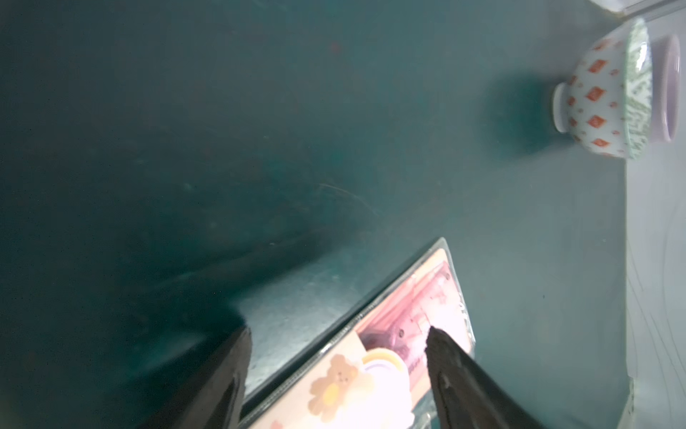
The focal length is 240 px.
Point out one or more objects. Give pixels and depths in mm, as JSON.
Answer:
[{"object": "patterned bowl", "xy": [602, 89], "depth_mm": 202}]

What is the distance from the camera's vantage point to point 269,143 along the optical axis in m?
0.095

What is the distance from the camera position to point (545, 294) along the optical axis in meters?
0.261

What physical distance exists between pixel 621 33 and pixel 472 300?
0.246 meters

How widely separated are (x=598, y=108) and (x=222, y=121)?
29.6 centimetres

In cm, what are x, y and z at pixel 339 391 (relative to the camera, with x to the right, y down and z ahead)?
(0.0, 8.2, 11.5)

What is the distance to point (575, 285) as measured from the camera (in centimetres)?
31.8

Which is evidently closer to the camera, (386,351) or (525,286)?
(386,351)

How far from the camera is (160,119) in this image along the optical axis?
0.076m

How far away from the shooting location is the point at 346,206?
0.381ft

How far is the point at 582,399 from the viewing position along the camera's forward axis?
36.0 centimetres

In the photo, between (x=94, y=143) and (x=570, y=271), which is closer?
(x=94, y=143)

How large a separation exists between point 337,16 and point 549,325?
1.163 feet

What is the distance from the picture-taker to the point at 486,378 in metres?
0.070

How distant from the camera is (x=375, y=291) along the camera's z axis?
5.07 inches

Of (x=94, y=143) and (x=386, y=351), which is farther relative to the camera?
(x=386, y=351)

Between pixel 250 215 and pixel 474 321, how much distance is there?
183mm

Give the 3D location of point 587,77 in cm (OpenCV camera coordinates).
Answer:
(22.1, -11.1, 21.3)
